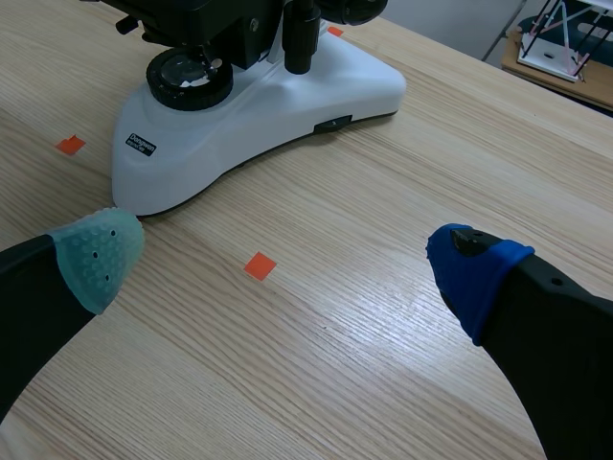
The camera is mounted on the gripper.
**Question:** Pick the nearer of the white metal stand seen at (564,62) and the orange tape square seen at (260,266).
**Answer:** orange tape square

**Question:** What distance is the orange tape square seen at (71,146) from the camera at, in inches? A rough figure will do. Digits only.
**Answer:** 14

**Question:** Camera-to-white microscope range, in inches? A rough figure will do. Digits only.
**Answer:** 12

